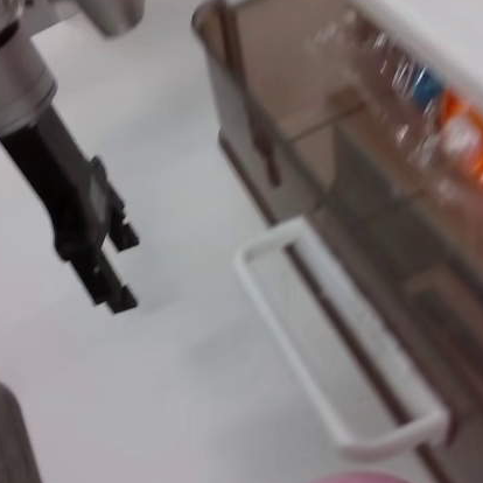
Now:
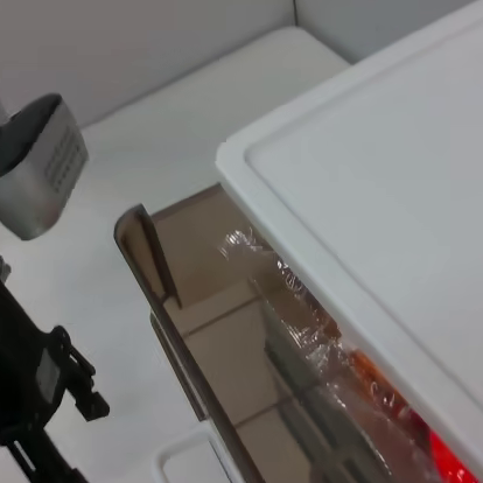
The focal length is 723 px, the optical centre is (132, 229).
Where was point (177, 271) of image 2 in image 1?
[254, 79]
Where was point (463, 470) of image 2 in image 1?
out of view
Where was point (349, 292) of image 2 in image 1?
[479, 59]
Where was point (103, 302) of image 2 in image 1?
[143, 164]
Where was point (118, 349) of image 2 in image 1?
[160, 210]
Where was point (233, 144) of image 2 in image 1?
out of view
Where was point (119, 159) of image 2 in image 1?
[159, 22]
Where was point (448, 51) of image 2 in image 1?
out of view
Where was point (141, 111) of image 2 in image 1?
out of view
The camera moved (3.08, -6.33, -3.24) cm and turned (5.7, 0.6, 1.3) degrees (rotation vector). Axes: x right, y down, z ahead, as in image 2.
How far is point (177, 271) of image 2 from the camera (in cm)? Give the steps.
Same point in image 1: (254, 79)
Lens distortion: small
With the camera's turn undone = (254, 79) rotated by (-5.7, -0.6, -1.3) degrees = (242, 150)
Disparity in y = 150 - 271 = -121 px
Pixels from centre = 150 - 229 = -79 px
Depth = (focal length · move down - pixels from centre · move ahead) / disparity = (723 · (-6.33) - (-79) · (-3.24)) / (-121) = (-4576.59 - 255.96) / (-121) = -4832.55 / (-121) = 39.9 cm
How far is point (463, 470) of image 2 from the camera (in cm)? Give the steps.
Same point in image 1: out of view, so can't triangulate
Depth ≈ 27.4 cm
